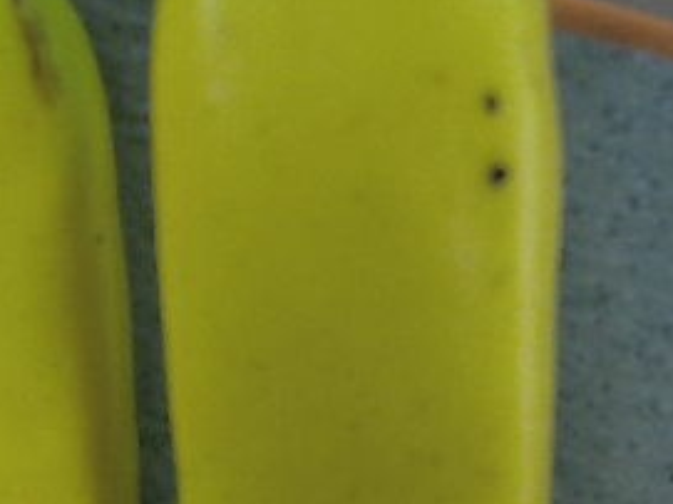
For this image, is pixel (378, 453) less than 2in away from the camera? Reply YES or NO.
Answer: NO.
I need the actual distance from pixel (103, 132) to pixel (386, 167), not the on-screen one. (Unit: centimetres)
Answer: 4.1cm.
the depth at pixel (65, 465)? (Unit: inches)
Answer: 5.0in.
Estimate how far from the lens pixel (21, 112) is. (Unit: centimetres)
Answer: 12.0cm.
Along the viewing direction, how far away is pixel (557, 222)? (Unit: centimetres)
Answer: 11.5cm.
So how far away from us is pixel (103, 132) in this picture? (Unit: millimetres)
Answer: 133mm.
